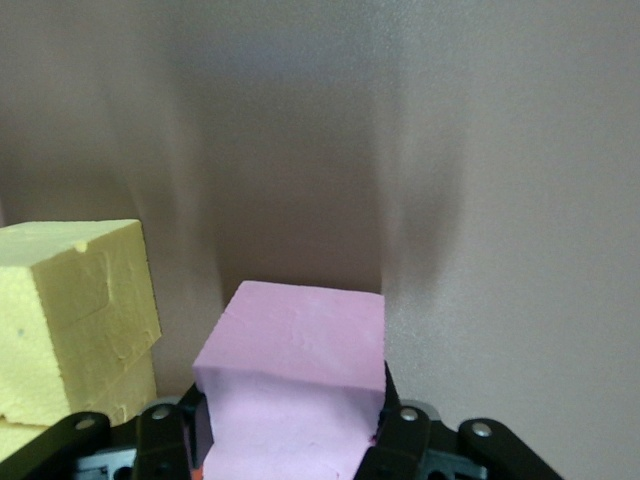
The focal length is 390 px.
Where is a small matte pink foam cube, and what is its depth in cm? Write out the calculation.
Pixel: (290, 364)
Edges: (196, 380), (384, 380)
Apparent size = 384 - 196 = 188 px
Physical size ≈ 5.8 cm
Distance = focal length × physical size / apparent size = 390 × 5.8 / 188 = 12.0 cm
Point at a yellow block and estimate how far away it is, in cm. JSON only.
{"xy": [78, 317], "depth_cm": 13.5}
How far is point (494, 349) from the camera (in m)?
0.177
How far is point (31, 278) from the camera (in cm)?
11.7
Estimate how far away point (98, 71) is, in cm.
15.8
